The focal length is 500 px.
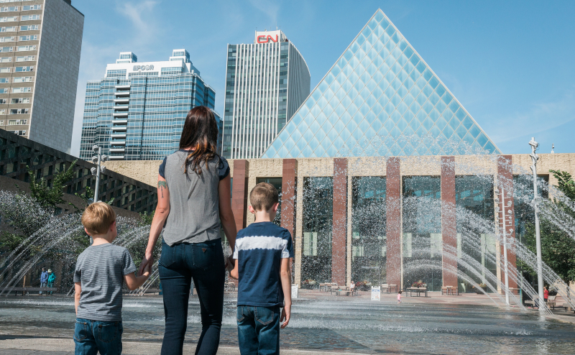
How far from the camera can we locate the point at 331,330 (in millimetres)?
10562

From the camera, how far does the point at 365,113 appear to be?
58500mm

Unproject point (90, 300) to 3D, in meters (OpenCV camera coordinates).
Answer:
(-1.33, 0.83, 3.36)

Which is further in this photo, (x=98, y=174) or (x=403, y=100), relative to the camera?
(x=403, y=100)

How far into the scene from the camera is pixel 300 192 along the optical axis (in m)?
45.8

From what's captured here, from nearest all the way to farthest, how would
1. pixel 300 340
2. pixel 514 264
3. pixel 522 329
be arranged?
pixel 300 340 < pixel 522 329 < pixel 514 264

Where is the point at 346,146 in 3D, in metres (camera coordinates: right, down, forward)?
(6.70, -3.45, 56.41)

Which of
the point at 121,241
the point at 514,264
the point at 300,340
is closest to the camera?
the point at 300,340

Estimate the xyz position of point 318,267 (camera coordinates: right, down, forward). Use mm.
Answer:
(2778, 8014, 44375)

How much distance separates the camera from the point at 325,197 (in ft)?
148

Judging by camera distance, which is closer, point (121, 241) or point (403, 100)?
point (121, 241)

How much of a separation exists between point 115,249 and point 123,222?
39.7m

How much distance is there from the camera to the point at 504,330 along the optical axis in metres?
11.5

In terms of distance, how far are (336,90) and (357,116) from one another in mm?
3935

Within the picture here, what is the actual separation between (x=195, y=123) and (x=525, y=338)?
9095mm

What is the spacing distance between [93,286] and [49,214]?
85.1 ft

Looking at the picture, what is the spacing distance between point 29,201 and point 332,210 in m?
25.5

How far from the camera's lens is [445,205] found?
43062 mm

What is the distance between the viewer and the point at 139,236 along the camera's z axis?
35.1m

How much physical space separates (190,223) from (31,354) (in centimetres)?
289

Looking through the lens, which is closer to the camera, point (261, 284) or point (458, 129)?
point (261, 284)

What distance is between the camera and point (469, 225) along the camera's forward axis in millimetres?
43656

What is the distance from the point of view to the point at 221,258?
336 cm
